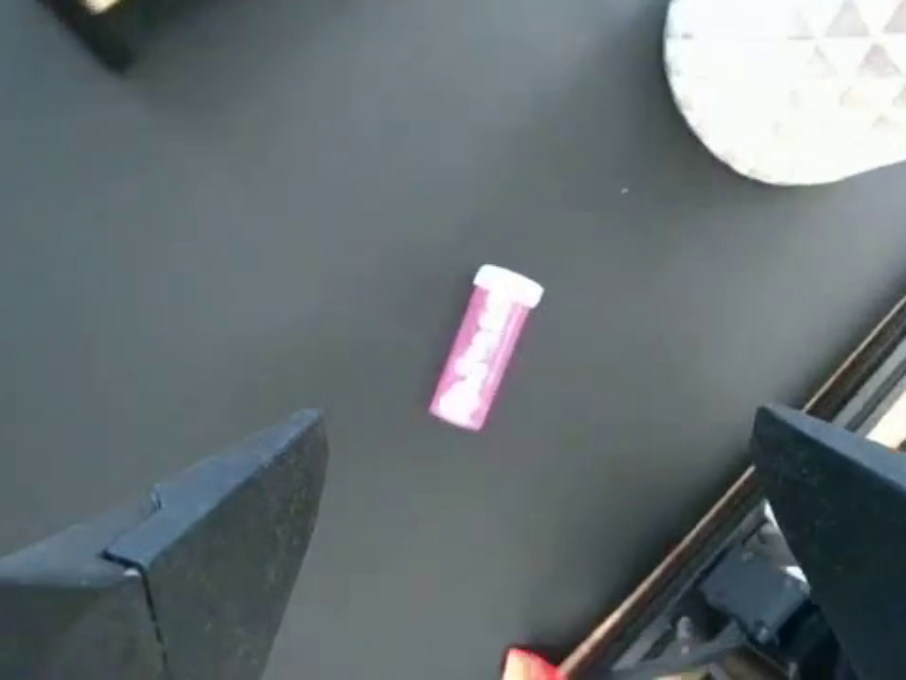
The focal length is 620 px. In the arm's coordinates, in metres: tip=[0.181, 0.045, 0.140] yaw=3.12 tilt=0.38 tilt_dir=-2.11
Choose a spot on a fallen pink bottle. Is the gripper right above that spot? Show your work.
Fallen pink bottle: at (484, 348)
Going straight down, the gripper lands at: (455, 375)
Offset right in the image ≈ 0.012 m
Offset up in the image ≈ 0.010 m
Image right, in the arm's axes = (cos(yaw), sin(yaw)) = (cos(3.12), sin(3.12)) = (-1.000, 0.022)
Image up, in the arm's axes = (-sin(yaw), cos(yaw)) = (-0.022, -1.000)
Move = offset right × image right + offset up × image up = 0.012 × (-1.000, 0.022) + 0.010 × (-0.022, -1.000) = (-0.012, -0.010) m
Goal = tip + move = (0.181, 0.045) + (-0.012, -0.010) = (0.169, 0.035) m
Distance to move = √((-0.012)² + (-0.010)²) = 0.016 m
Lined up (within 0.02 m)? 0.016 < 0.02, so yes
